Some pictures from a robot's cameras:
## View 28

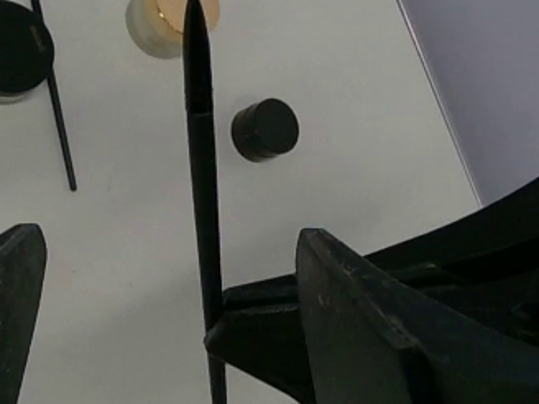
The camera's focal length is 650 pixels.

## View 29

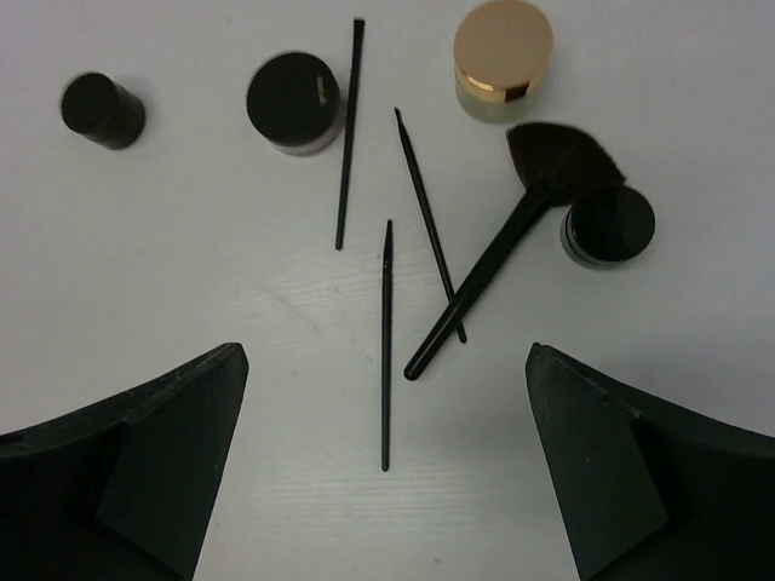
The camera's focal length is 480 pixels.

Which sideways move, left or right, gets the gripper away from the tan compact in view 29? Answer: left
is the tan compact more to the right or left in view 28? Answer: left
